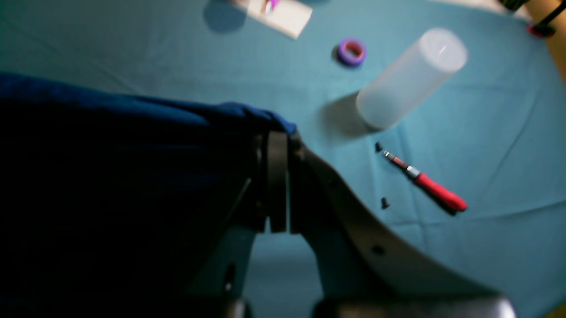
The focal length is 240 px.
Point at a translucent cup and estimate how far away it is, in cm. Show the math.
Position in the image: (411, 77)
Edge pixels: (395, 60), (427, 97)
Size in pixels = √((427 − 395)² + (97 − 60)²) = 49 px
True size ≈ 6.3 cm
Distance from the camera = focal length × true size ÷ size in pixels = 240 × 6.3 ÷ 49 = 30.9 cm
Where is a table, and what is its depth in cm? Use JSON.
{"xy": [486, 132], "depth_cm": 46.0}
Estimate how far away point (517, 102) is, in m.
0.523
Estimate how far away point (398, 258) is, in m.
0.054
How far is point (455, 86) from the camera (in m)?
0.484
